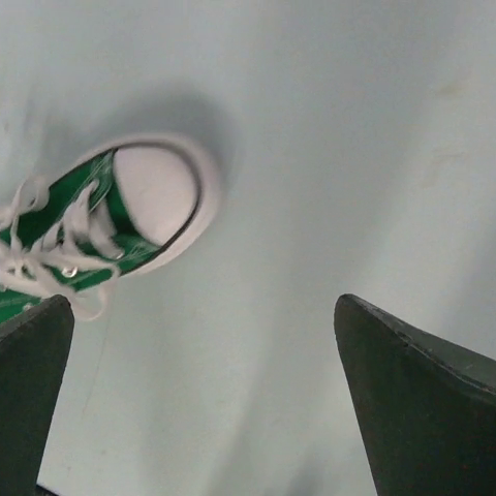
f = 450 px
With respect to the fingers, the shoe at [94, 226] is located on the left.
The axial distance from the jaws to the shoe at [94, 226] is 11.7 centimetres.
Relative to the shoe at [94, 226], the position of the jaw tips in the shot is lower.
